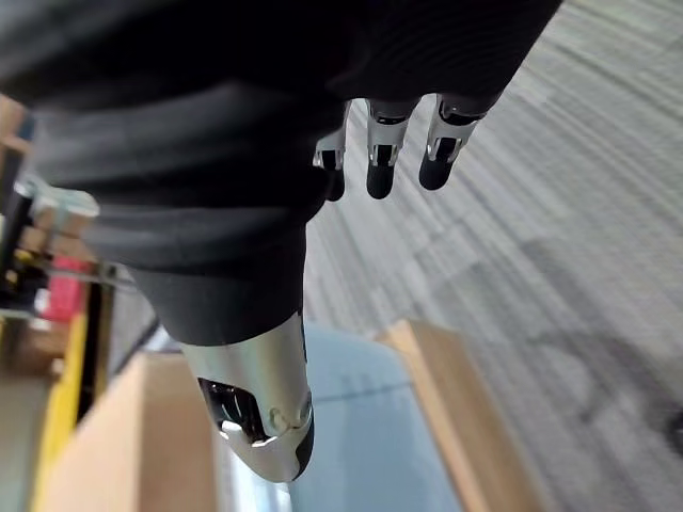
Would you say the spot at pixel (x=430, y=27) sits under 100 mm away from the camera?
yes
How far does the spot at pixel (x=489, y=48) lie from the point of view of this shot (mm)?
About 66 mm from the camera.
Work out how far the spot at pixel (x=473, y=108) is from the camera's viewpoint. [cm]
About 12.0 cm.
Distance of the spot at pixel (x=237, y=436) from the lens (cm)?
7.8 cm.
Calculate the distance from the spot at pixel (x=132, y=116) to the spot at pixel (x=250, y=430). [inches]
roughly 2.7 in
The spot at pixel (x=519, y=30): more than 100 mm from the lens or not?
no
